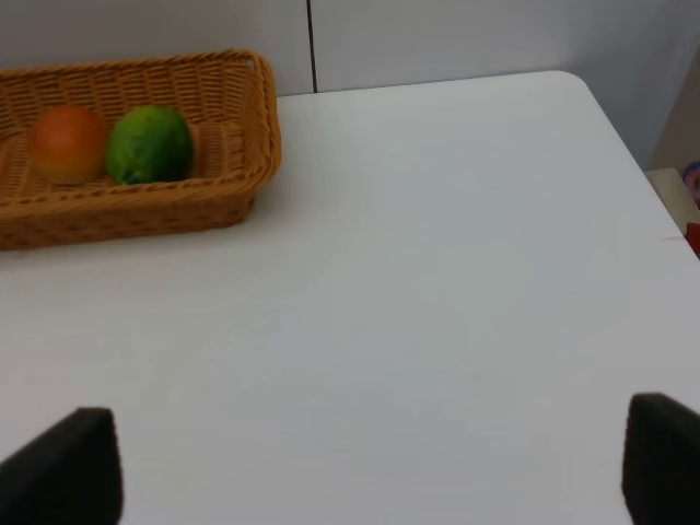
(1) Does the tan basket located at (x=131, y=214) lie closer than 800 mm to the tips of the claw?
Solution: yes
